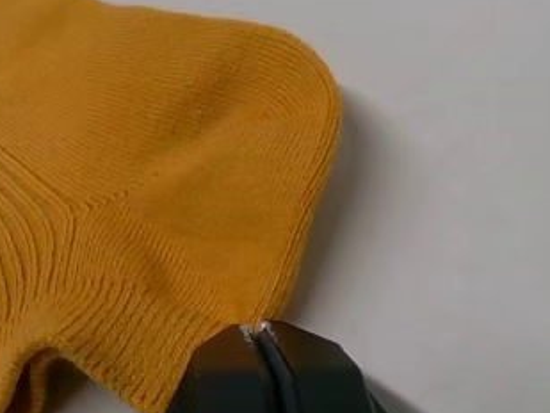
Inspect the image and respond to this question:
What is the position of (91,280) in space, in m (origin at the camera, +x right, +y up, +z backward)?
(-0.029, -0.012, -0.109)

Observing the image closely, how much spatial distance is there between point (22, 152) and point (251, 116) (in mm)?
49

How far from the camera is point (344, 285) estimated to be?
0.107 m

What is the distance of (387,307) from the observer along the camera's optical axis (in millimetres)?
104

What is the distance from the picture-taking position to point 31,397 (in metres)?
0.103

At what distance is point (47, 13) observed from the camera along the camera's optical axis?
0.169 meters

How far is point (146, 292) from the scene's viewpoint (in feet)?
0.348

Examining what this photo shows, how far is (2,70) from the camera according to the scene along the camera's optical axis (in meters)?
0.161

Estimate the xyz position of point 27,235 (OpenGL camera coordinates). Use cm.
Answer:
(-4.5, -0.5, -12.4)

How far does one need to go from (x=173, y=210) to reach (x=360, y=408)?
5.6cm

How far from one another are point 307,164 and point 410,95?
0.023 meters

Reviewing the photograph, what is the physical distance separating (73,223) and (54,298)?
0.017 m

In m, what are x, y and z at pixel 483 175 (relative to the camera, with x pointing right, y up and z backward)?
(0.032, 0.005, -0.115)

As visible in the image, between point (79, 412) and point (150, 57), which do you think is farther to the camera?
point (150, 57)

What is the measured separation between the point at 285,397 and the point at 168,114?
7.3 cm

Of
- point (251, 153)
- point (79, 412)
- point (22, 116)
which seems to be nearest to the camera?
point (79, 412)

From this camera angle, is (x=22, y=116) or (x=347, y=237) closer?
(x=347, y=237)

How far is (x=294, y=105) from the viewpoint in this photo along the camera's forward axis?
12.5 centimetres

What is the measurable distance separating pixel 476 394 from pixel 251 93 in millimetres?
65

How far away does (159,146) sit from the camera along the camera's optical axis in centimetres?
13.0

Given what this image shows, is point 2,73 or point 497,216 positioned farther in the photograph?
point 2,73

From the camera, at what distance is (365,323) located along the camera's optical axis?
0.339 ft

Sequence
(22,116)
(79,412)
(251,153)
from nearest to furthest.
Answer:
1. (79,412)
2. (251,153)
3. (22,116)
